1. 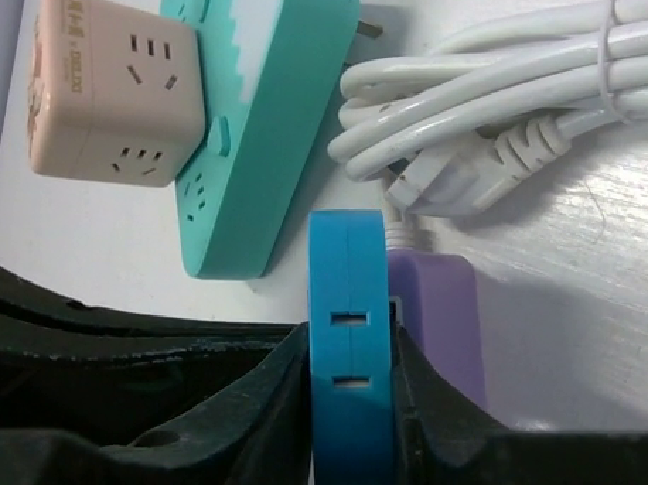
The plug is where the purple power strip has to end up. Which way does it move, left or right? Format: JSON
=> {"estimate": "left"}
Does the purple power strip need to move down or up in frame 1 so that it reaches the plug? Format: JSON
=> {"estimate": "up"}
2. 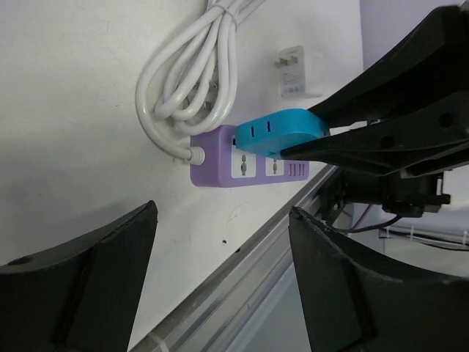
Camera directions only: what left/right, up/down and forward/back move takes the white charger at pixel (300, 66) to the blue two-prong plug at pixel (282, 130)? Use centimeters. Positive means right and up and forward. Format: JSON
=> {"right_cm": -4.4, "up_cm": -9.4, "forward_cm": -13.8}
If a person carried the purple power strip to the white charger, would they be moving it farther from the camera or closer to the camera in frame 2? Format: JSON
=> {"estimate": "farther"}
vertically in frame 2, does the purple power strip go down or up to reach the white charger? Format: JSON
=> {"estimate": "up"}
